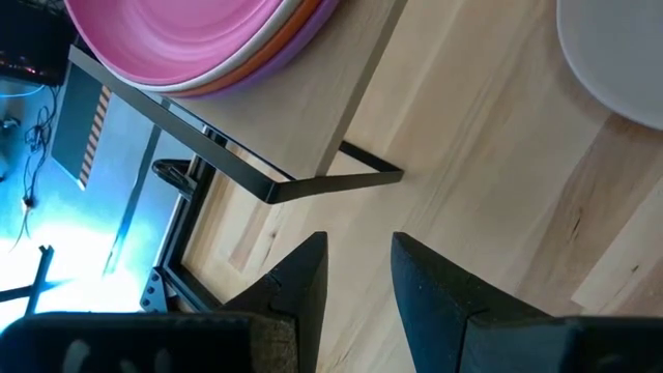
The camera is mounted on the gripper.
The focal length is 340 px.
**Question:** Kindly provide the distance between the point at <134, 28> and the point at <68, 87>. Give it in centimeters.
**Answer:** It comes to 255.5 cm.

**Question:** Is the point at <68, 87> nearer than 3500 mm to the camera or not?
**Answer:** yes

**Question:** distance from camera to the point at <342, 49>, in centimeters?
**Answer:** Estimated at 16.4 cm.

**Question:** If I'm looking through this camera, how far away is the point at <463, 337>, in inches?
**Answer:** It's about 2.4 in away.

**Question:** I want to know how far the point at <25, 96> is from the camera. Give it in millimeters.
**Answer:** 2394 mm from the camera.

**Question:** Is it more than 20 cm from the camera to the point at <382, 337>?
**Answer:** yes

